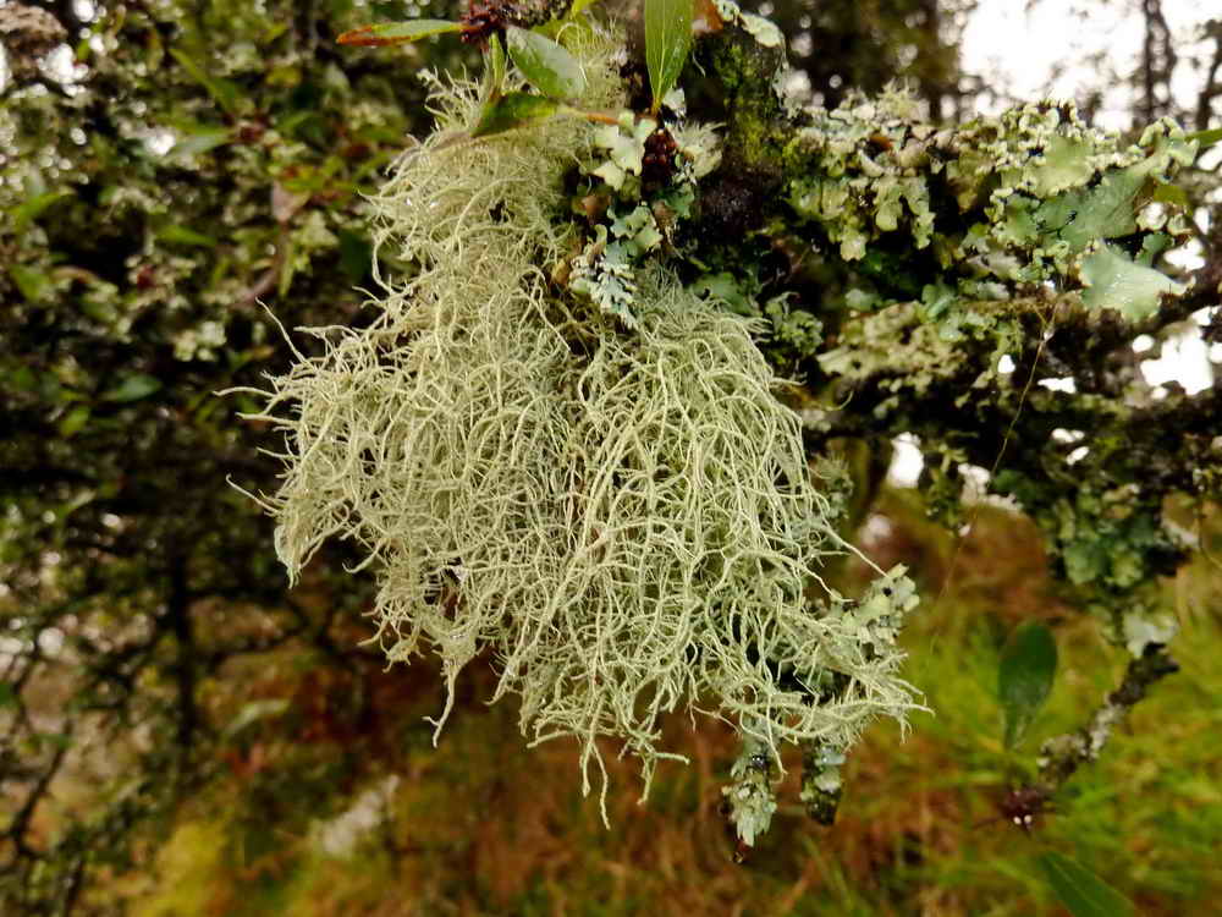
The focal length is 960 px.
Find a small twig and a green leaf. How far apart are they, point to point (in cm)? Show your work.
Small twig: at (1102, 720), depth ≈ 16.4 cm
Green leaf: at (1025, 677), depth ≈ 16.6 cm
Gap in the image plane ≈ 1.5 cm
Depth gap = 16.6 - 16.4 = 0.2 cm
Straight-line distance = √(gap in the image plane² + depth gap²) = √(1.5² + 0.2²) = 1.5 cm
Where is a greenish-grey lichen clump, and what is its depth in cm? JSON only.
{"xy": [573, 464], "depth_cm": 12.7}
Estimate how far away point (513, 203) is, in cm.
12.9
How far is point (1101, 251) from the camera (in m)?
0.12
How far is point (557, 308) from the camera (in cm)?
13.0
